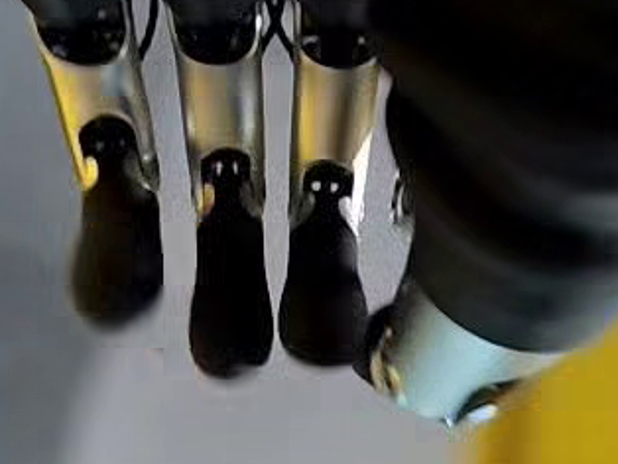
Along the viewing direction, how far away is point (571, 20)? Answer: 11.1 centimetres
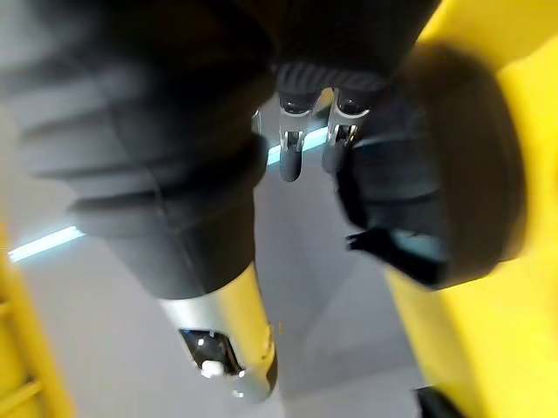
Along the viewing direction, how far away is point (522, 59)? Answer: 14.4 centimetres
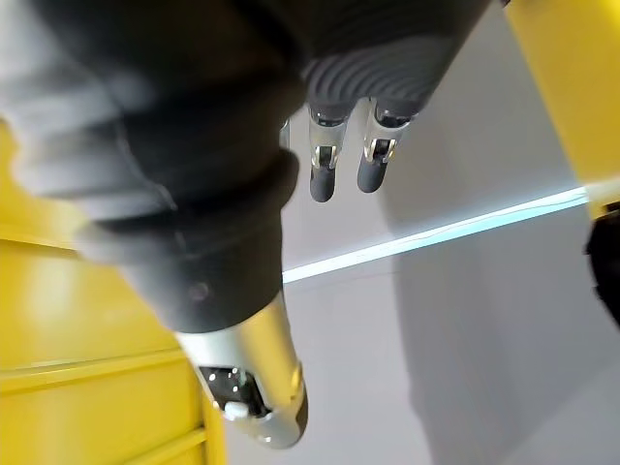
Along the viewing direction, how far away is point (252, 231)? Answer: 6.1 centimetres
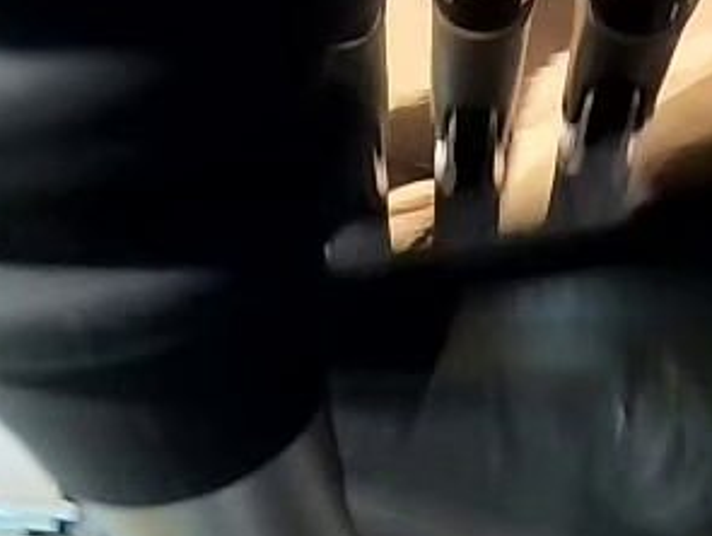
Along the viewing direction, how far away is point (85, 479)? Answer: 7.8 centimetres
